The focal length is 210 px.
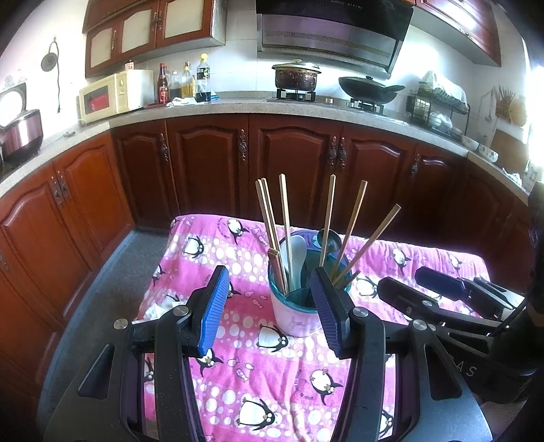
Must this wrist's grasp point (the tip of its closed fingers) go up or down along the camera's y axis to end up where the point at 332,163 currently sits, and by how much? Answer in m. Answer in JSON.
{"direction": "up", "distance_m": 0.303}

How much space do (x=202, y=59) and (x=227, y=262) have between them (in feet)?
3.368

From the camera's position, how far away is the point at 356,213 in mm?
272

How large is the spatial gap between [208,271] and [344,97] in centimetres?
135.5

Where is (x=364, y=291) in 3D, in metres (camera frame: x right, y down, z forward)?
(0.199, 0.144, 0.387)

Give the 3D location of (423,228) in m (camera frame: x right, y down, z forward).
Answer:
(0.960, 0.039, 1.042)

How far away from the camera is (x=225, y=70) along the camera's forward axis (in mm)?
1116

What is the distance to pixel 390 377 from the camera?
230mm

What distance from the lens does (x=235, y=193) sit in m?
1.040

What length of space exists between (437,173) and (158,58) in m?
1.960

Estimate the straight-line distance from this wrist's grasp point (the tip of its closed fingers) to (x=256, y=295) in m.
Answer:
0.270

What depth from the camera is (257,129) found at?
0.837 metres

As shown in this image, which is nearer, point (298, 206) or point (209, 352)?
point (209, 352)

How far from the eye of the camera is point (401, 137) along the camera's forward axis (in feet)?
2.535

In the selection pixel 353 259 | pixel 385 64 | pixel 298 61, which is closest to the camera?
pixel 353 259

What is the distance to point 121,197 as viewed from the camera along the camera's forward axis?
1044 mm

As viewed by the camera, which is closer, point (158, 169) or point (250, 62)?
point (158, 169)

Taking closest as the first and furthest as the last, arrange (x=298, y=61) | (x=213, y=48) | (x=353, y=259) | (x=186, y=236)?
(x=353, y=259) → (x=186, y=236) → (x=298, y=61) → (x=213, y=48)

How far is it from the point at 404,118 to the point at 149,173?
5.698 feet

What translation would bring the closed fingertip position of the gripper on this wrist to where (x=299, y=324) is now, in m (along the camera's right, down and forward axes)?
(0.045, 0.113, 0.144)

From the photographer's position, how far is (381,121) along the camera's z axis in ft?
2.412

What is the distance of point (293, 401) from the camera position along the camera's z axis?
219mm

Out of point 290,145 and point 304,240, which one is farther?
point 290,145

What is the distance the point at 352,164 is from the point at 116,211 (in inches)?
52.07

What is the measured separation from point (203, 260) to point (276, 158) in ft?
2.096

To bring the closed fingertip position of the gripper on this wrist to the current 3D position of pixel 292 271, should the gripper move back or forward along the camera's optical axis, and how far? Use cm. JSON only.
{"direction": "forward", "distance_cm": 17.4}

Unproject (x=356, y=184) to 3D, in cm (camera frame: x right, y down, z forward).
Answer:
(42.7, -18.3, 94.5)
